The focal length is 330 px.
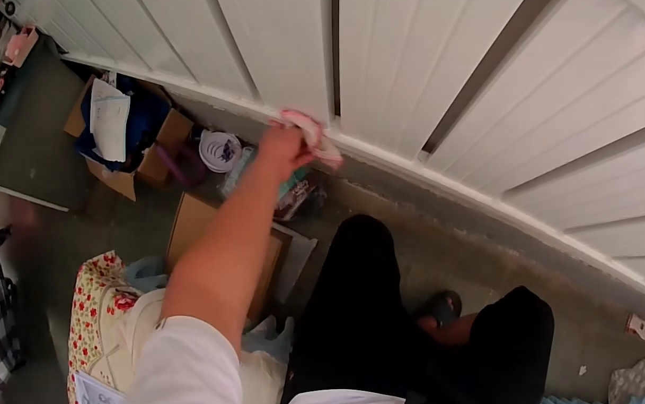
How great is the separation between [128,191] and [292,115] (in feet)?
2.351

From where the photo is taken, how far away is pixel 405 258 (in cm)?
107.5

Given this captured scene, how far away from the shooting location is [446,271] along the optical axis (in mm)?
1050

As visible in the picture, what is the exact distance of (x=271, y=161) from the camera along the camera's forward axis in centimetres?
48.9

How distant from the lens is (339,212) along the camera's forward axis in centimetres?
109.9

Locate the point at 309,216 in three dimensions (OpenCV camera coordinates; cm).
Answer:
(-4.3, 4.6, 104.0)

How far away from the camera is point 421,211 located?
1.059m

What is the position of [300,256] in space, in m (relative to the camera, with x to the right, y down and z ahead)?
(-0.070, 0.166, 1.008)

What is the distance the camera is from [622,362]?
2.874ft

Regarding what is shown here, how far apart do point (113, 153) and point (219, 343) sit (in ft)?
2.984

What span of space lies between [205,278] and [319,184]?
72.3 cm

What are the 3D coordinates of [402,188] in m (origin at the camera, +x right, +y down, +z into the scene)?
(0.265, -0.047, 1.059)

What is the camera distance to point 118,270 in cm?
67.8

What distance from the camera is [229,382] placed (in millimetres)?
227

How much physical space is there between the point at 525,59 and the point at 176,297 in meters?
0.386

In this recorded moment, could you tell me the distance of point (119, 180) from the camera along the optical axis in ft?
3.011

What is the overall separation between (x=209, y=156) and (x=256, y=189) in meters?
0.721
